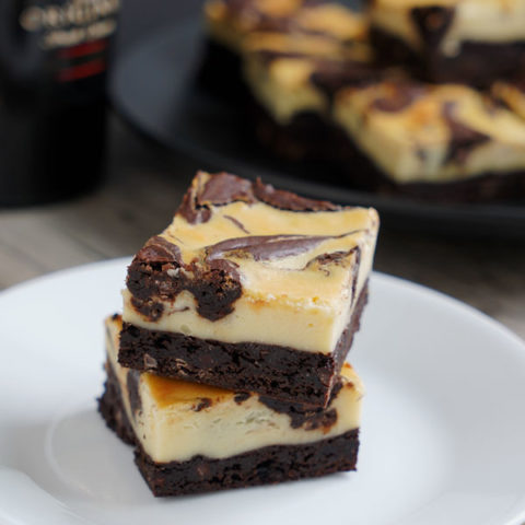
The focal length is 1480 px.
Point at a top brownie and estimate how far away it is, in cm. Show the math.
Position in the image: (249, 283)
Edges: (125, 310), (372, 257)
Apparent size = √((372 - 125)² + (310 - 257)²) = 253 px
Real size ≈ 5.7 cm
Depth = focal length · real size / apparent size = 1480 · 5.7 / 253 = 33.3 cm
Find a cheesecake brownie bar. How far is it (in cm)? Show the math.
Position in the image: (226, 430)
Edges: (100, 410), (358, 445)
Apparent size = √((358 - 100)² + (445 - 410)²) = 260 px
Real size ≈ 6.0 cm
Depth = focal length · real size / apparent size = 1480 · 6.0 / 260 = 34.2 cm
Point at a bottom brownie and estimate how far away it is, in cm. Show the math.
Position in the image: (230, 466)
Edges: (107, 424), (354, 468)
Apparent size = √((354 - 107)² + (468 - 424)²) = 251 px
Real size ≈ 5.9 cm
Depth = focal length · real size / apparent size = 1480 · 5.9 / 251 = 34.8 cm
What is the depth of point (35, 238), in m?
0.462
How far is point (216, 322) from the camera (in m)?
0.332
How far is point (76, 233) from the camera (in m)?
0.469
